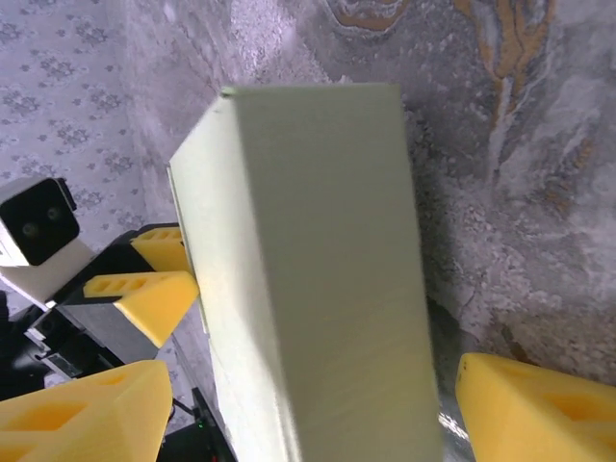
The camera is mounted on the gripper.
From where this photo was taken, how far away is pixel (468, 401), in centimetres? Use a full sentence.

The distance from the camera to pixel (468, 401) is 8.9 centimetres.

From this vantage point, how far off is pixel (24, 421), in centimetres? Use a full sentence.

From where the picture was taken, pixel (24, 421) is about 6.7 centimetres away.

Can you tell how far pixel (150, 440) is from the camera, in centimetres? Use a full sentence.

Measured from the camera, pixel (150, 440) is 8.4 centimetres away.

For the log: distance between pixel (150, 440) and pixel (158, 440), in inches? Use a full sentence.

Measured point to point, pixel (150, 440) and pixel (158, 440) are 0.2 inches apart.

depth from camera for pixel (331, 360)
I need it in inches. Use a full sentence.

The range from the camera to pixel (331, 360) is 3.1 inches.

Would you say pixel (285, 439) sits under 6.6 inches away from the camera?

Yes.

